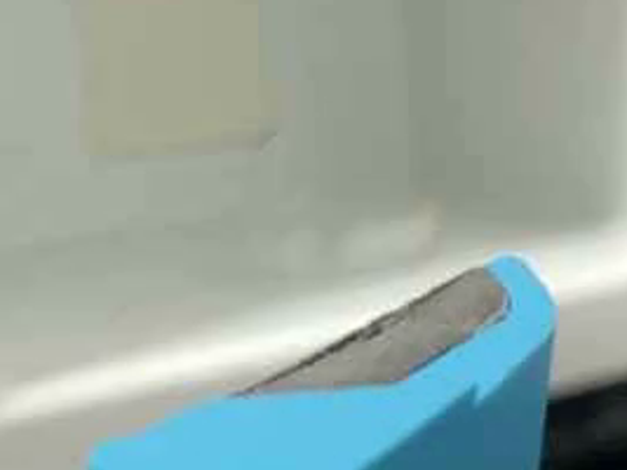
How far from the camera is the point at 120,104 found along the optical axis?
549mm

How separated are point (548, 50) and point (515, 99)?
39 mm

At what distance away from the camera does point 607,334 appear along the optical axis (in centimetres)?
36.6

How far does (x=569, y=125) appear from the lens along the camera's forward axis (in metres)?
0.47

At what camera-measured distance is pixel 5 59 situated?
52.5 centimetres

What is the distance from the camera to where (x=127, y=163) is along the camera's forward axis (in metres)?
0.55

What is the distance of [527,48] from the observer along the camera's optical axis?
19.23 inches

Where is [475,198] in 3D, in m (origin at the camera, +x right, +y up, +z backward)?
(0.087, 0.019, -0.562)

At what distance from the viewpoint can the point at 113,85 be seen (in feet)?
1.79

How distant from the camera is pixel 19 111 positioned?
0.53 metres

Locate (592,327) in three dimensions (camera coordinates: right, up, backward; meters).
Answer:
(0.096, -0.032, -0.364)

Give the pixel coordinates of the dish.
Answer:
(353,243)

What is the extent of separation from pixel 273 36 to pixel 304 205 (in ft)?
0.31

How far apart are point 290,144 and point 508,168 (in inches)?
5.20

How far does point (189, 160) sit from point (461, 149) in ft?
0.48
